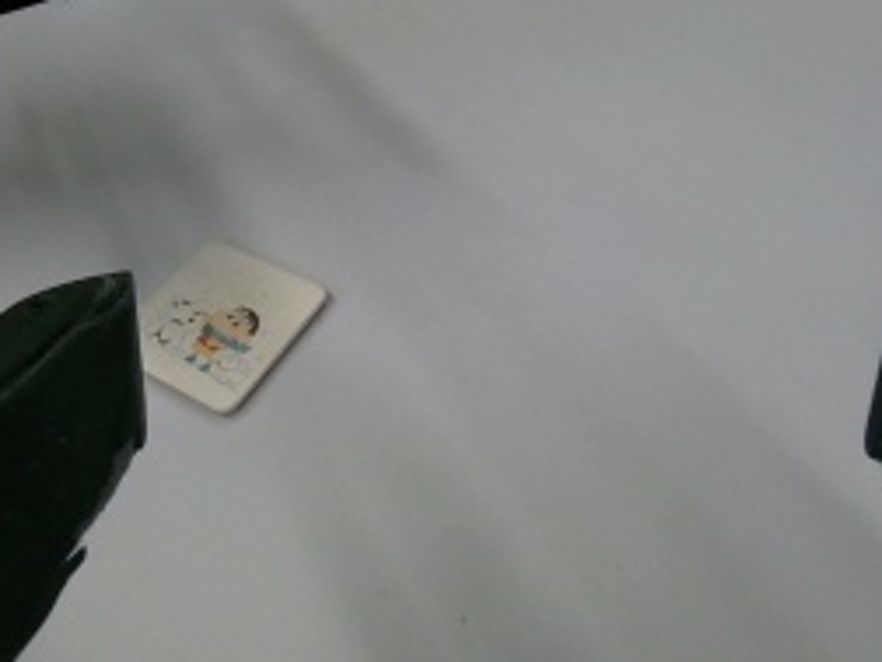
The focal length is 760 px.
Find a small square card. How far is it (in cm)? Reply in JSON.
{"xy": [232, 306], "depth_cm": 27.3}
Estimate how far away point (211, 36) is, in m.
0.409
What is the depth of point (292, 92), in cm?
36.6
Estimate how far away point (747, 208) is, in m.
0.289
